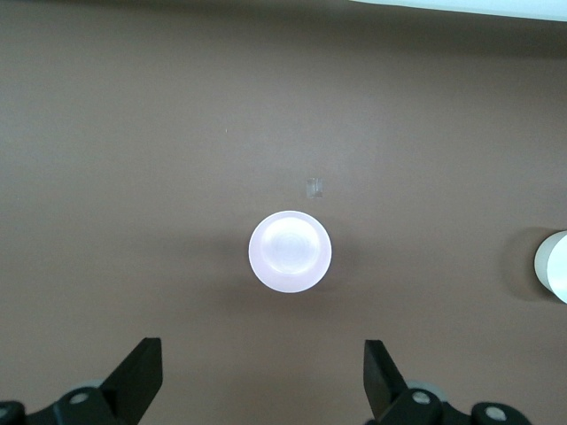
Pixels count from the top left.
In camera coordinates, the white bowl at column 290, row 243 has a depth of 0.54 m.
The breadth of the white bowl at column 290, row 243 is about 0.12 m.
